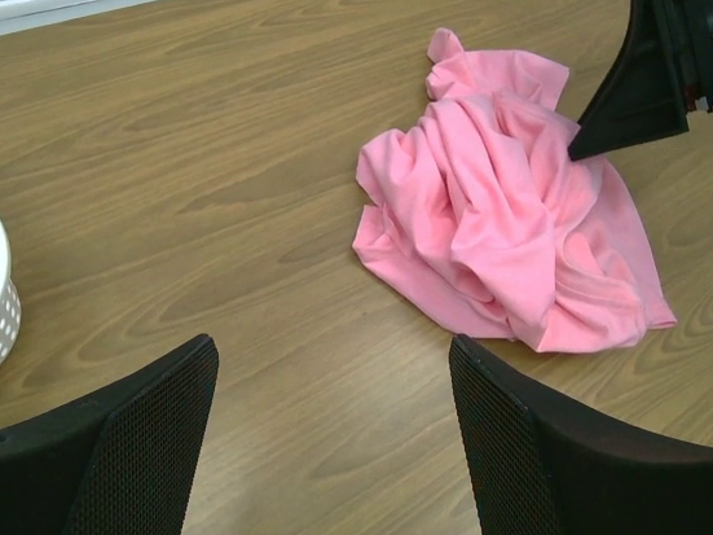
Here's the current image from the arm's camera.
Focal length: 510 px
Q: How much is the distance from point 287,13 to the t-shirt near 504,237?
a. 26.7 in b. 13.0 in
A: b
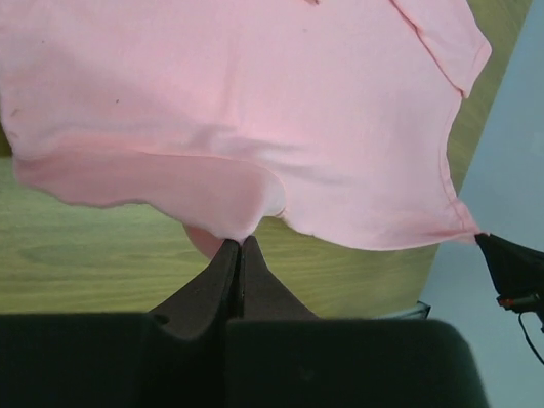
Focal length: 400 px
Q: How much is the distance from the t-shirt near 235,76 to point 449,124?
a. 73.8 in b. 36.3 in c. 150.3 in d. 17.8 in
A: d
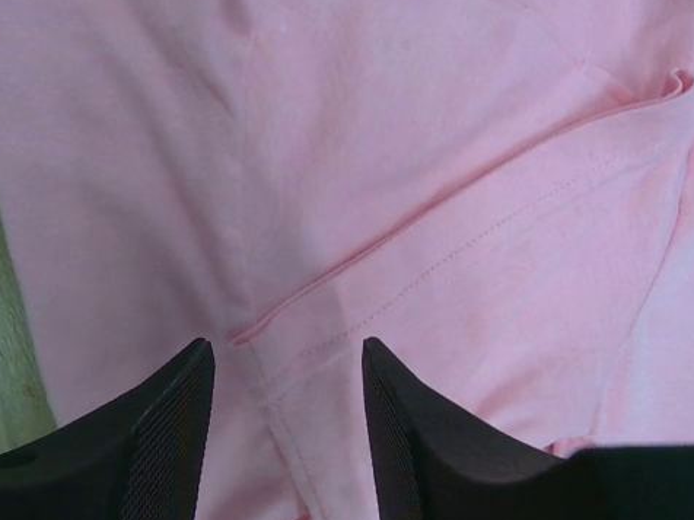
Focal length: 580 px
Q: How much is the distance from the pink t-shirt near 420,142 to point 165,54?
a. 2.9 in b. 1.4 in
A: a
